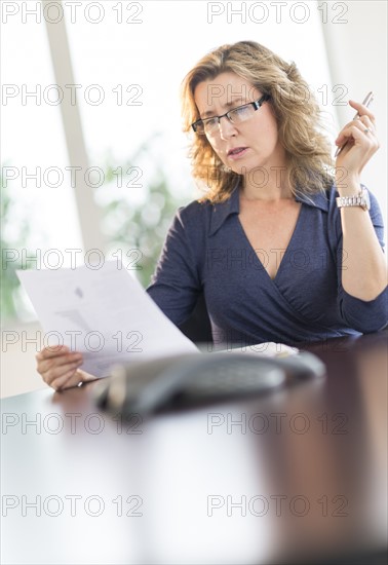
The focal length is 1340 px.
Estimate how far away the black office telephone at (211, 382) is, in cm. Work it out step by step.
Edges: (96, 401), (317, 357)
Actual size parallel to the image plane ≈ 25.9 cm
Apparent size = √((317 - 96)² + (401 - 357)²) = 225 px
Depth = focal length · actual size / apparent size = 1340 · 25.9 / 225 = 154.2 cm
